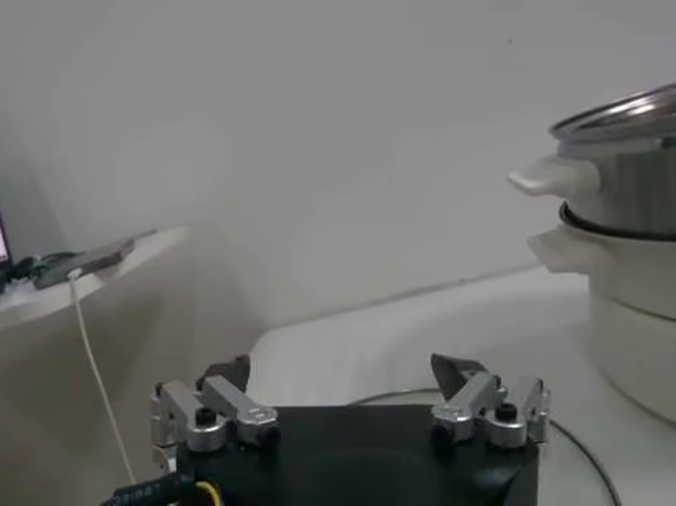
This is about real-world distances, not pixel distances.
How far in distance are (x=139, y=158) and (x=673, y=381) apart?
0.73 metres

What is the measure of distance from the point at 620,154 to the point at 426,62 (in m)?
0.42

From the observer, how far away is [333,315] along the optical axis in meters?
0.75

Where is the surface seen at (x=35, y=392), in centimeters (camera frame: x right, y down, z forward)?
(-62.4, 28.7, 89.3)

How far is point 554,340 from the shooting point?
1.587 ft

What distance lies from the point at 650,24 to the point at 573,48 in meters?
0.09

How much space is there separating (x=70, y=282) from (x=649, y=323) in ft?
1.50

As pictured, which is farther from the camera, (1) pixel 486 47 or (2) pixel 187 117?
(2) pixel 187 117

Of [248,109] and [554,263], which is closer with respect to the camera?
[554,263]

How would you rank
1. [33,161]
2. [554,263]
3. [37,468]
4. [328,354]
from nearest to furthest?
[554,263]
[328,354]
[33,161]
[37,468]

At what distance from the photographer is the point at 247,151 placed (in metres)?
0.71

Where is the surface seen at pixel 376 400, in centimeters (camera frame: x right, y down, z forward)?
(3.8, 15.1, 46.1)

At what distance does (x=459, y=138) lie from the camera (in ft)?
2.19

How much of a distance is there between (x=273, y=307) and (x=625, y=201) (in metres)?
0.57

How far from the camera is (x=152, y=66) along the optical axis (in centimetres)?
69.4

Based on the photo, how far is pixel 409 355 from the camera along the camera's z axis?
535 mm

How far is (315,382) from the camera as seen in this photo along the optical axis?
528 millimetres

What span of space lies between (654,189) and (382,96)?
1.485ft

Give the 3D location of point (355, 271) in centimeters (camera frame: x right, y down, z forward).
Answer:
(2.8, 3.0, 73.5)

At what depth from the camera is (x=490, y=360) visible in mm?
480

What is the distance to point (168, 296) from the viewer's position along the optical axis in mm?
785

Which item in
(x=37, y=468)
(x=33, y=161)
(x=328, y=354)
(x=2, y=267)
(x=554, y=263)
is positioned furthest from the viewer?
(x=37, y=468)

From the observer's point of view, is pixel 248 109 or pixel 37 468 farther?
pixel 37 468
